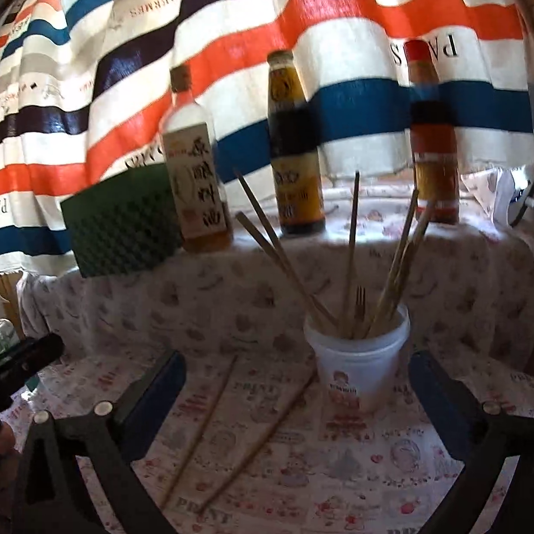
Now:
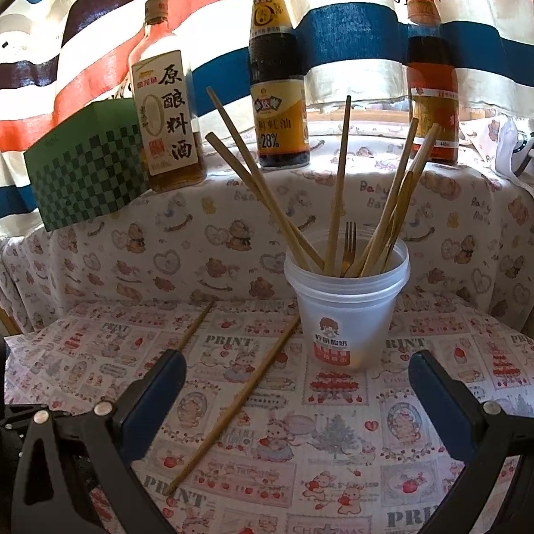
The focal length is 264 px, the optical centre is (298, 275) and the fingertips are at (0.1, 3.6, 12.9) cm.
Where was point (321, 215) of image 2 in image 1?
[335, 278]
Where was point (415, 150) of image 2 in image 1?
[417, 217]
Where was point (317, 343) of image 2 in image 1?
[331, 391]
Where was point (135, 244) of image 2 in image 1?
[169, 298]
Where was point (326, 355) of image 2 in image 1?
[339, 401]
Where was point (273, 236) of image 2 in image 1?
[295, 297]
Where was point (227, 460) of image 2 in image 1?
[252, 485]
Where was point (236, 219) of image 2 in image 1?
[262, 282]
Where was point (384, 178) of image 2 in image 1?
[390, 245]
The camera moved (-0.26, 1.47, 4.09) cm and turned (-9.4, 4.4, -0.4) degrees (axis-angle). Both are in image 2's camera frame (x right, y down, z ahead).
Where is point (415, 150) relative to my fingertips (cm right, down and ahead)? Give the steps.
In image 1: (417, 217)
Lens distortion: too large to triangulate
Depth by eye ~ 26.2 cm
Right of the camera ~ 13.8 cm
Down from the camera ~ -14.6 cm
Offset = (right, down, depth) - fingertips = (13.8, -14.6, 26.2) - (0.1, 3.6, 12.9) = (13.7, -18.2, 13.3) cm
Between the fingers? no
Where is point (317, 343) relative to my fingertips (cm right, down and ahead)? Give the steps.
In image 1: (331, 391)
Lens distortion: small
Corrected for the turn = (331, 391) rotated by (9.4, -4.4, 0.4) degrees = (309, 342)
Disparity in x = 309 - 317 = -8 px, too small to triangulate
Depth by eye ~ 20.9 cm
Right of the camera = (x - centre x) * depth / focal length = (317 - 298) * 20.9 / 264 = 1.5 cm
Down from the camera = (y - centre y) * depth / focal length = (343 - 275) * 20.9 / 264 = 5.4 cm
Offset = (right, down, depth) - fingertips = (1.5, 5.4, 20.9) - (0.1, 3.6, 12.9) = (1.4, 1.8, 8.0) cm
Between the fingers? no
